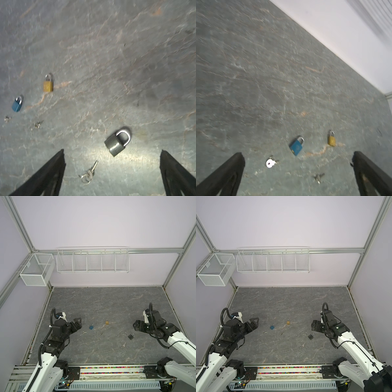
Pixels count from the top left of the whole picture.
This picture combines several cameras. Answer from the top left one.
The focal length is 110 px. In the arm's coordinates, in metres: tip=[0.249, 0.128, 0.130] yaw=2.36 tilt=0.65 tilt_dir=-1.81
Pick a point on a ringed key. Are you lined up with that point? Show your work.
Ringed key: pixel (89, 171)
Where the gripper would land if lowered straight down: (134, 127)
Offset right in the image ~ -0.097 m
Offset up in the image ~ -0.092 m
Image right, in the arm's axes = (cos(yaw), sin(yaw)) = (cos(2.36), sin(2.36)) = (-0.710, 0.704)
Image up, in the arm's axes = (-sin(yaw), cos(yaw)) = (-0.704, -0.710)
Move = offset right * image right + offset up * image up = -0.097 * (-0.710, 0.704) + (-0.092) * (-0.704, -0.710) = (0.134, -0.003) m
Target = tip + move = (0.249, 0.128) + (0.134, -0.003) = (0.383, 0.125) m
Distance to move = sqrt(0.134**2 + (-0.003)**2) = 0.134 m
Lined up (within 0.02 m)? 0.134 >= 0.02, so no
